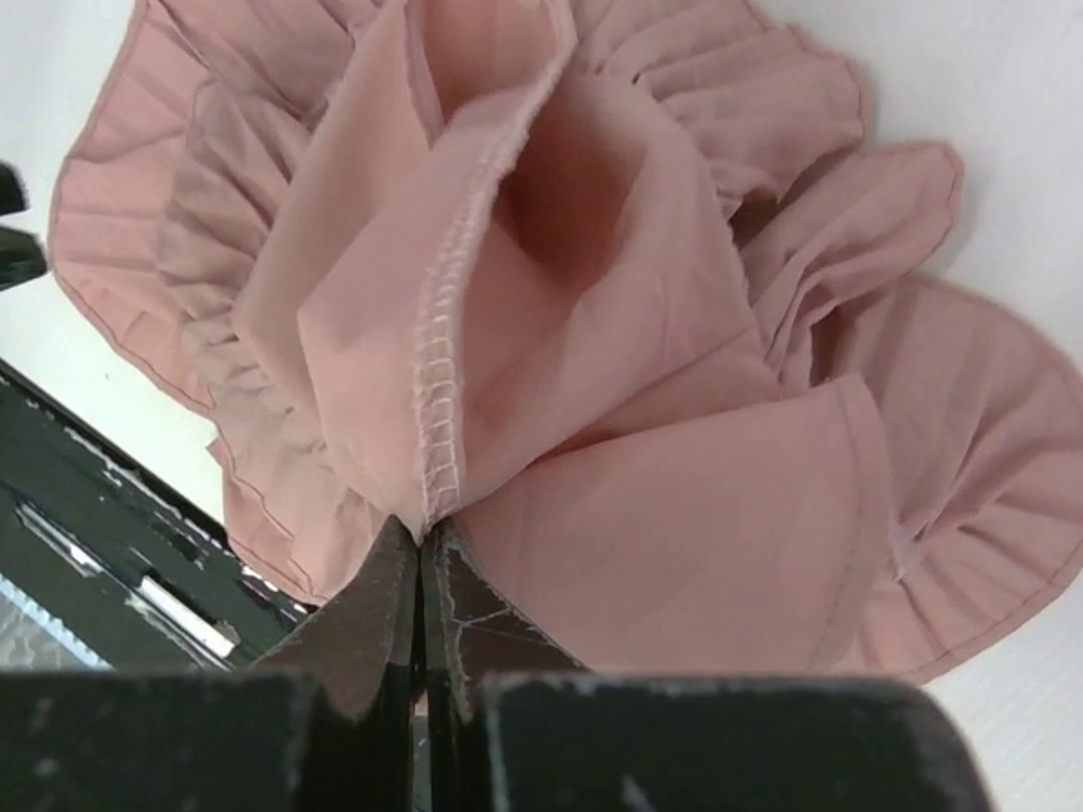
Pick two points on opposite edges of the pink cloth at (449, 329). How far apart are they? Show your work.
Physical size ≈ 46.6 cm
Edge pixels: (93, 320), (1046, 345)
Size in pixels = √((1046 - 93)² + (345 - 320)²) = 953 px
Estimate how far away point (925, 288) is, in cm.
30.8
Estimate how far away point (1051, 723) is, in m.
0.32
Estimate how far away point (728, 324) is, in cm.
21.8
